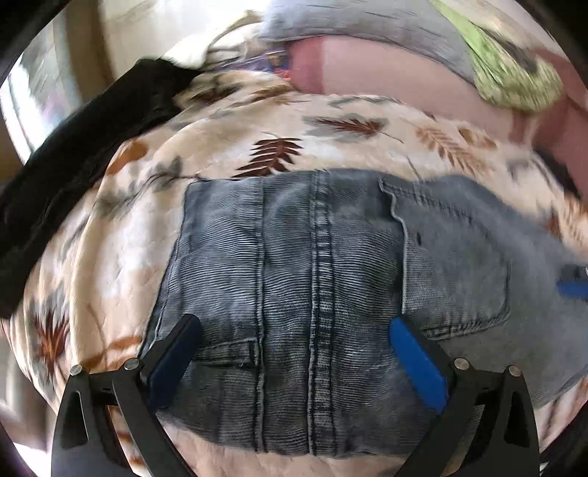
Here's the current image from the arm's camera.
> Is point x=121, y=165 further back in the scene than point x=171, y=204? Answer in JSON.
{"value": true}
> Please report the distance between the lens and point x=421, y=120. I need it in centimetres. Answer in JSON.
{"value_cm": 32.7}
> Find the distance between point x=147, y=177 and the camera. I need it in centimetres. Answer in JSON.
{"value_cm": 19.9}
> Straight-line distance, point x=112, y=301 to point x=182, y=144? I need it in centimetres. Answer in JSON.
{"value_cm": 18.1}
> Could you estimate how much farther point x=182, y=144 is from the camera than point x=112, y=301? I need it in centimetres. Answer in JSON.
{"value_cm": 8.8}
